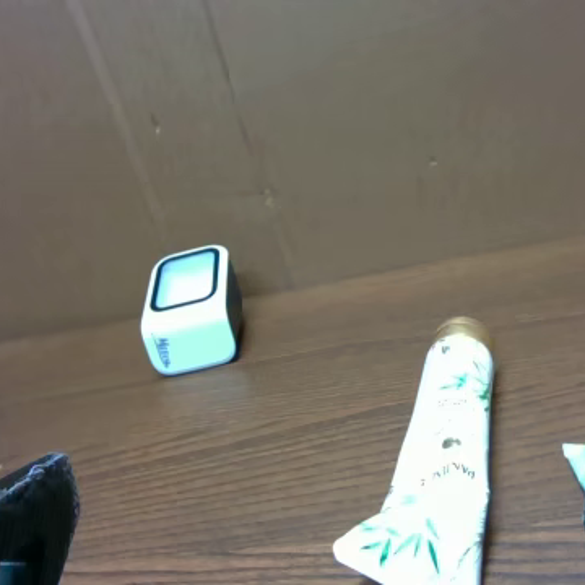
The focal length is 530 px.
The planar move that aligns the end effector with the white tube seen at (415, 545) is 4 centimetres to the right and 15 centimetres down.
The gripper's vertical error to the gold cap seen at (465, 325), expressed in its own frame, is 12 centimetres down.
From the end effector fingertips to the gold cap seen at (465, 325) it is 32 centimetres.
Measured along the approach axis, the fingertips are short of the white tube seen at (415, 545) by 11 centimetres.
